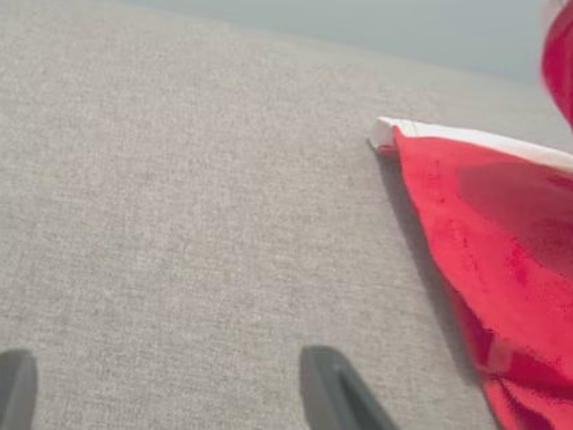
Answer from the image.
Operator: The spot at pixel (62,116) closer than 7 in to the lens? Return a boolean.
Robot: false
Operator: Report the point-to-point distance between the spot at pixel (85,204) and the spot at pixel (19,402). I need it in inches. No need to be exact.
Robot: 6
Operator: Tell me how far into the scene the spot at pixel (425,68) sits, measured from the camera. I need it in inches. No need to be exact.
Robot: 18
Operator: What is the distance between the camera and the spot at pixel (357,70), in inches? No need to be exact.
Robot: 16
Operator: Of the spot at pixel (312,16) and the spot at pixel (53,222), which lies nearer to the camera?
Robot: spot at pixel (53,222)
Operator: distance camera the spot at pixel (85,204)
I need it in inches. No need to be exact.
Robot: 9
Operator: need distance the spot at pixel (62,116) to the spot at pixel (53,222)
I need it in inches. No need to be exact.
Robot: 3
